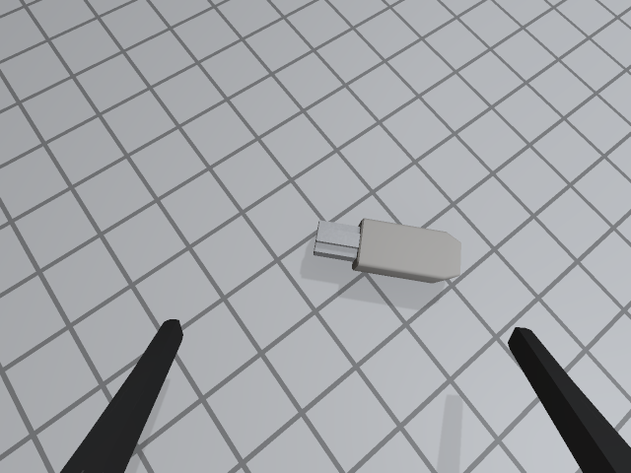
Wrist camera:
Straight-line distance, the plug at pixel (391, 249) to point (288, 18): 122 mm.
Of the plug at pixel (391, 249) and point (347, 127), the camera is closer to the plug at pixel (391, 249).
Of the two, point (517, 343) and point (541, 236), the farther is point (541, 236).
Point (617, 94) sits 151 mm from the camera.
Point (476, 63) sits 151 mm from the camera.
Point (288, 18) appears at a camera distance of 153 mm.
